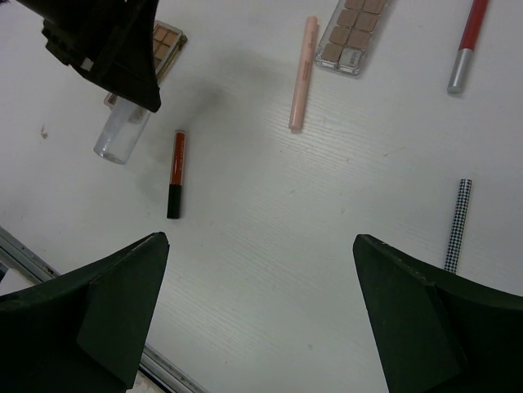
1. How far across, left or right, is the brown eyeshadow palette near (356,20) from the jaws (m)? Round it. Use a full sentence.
Centering the tool tip on the brown eyeshadow palette near (356,20) calls for a sideways translation of 0.10 m right.
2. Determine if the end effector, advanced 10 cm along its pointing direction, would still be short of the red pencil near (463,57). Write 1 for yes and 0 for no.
1
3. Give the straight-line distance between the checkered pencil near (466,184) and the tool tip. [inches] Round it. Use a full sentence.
The gap between the jaw tips and the checkered pencil near (466,184) is about 9 in.
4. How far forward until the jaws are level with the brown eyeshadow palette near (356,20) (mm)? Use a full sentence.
Along the tool axis, the brown eyeshadow palette near (356,20) sits beyond the tool tip by 279 mm.
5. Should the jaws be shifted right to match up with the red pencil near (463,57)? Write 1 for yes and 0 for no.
1
